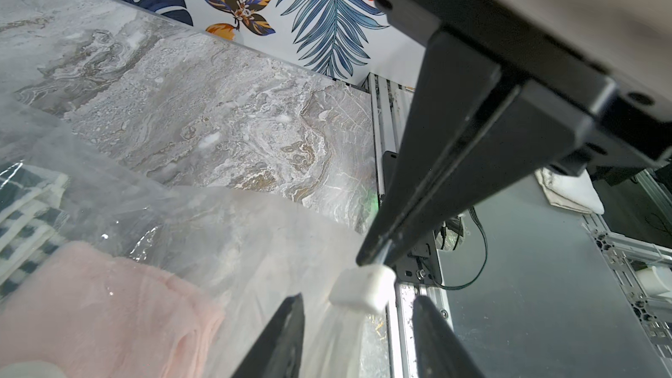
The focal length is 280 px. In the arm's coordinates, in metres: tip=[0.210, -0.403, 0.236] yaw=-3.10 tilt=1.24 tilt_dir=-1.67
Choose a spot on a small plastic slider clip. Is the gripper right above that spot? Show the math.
Small plastic slider clip: at (363, 284)
Spot straight below the gripper: (360, 312)
Error right in the picture ≈ -0.003 m
Error up in the picture ≈ 0.005 m
Picture right, in the arm's axes = (cos(yaw), sin(yaw)) = (cos(-3.10), sin(-3.10)) = (-0.999, -0.042)
Picture up, in the arm's axes = (-sin(yaw), cos(yaw)) = (0.042, -0.999)
Move = error right × picture right + error up × picture up = -0.003 × (-0.999, -0.042) + 0.005 × (0.042, -0.999) = (0.003, -0.005) m
Goal = tip + move = (0.210, -0.403) + (0.003, -0.005) = (0.213, -0.408) m
Distance to move = √(0.003² + (-0.005)²) = 0.006 m
Lined up (within 0.02 m)? 0.006 < 0.02, so yes
